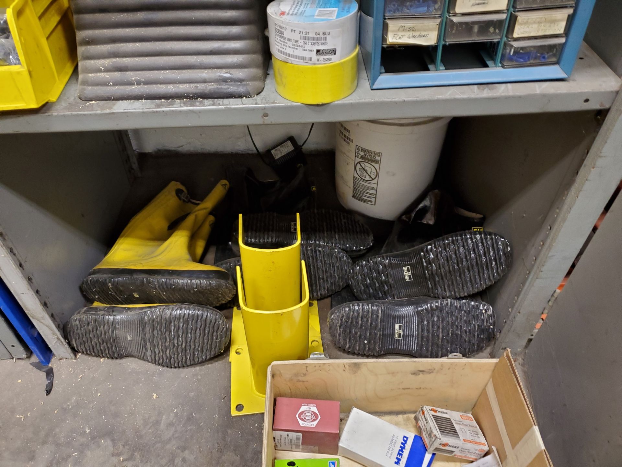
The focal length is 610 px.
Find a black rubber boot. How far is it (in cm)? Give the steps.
Position in the image: (413, 327)
Endpoints: (328, 327), (494, 326)
Apparent span = sqrt((494 - 328)**2 + (327 - 326)**2) = 166 px
Real span ~ 33.7 cm
Depth = focal length * real span / apparent span = 610 * 33.7 / 166 = 123.8 cm
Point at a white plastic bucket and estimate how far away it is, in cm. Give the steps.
Position in the image: (387, 162)
Endpoints: (337, 196), (450, 119)
Apparent span = sqrt((450 - 337)**2 + (196 - 119)**2) = 137 px
Real span ~ 30.4 cm
Depth = focal length * real span / apparent span = 610 * 30.4 / 137 = 135.4 cm
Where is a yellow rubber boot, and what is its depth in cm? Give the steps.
Position in the image: (150, 332)
Endpoints: (64, 330), (230, 335)
Apparent span = sqrt((230 - 64)**2 + (335 - 330)**2) = 166 px
Real span ~ 33.4 cm
Depth = focal length * real span / apparent span = 610 * 33.4 / 166 = 122.7 cm
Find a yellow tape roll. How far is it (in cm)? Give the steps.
Position in the image: (316, 80)
Endpoints: (275, 83), (357, 77)
Apparent span = sqrt((357 - 275)**2 + (83 - 77)**2) = 82 px
Real span ~ 12.3 cm
Depth = focal length * real span / apparent span = 610 * 12.3 / 82 = 91.5 cm
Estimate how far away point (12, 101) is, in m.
0.909
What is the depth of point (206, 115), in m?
0.941
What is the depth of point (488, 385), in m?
1.142
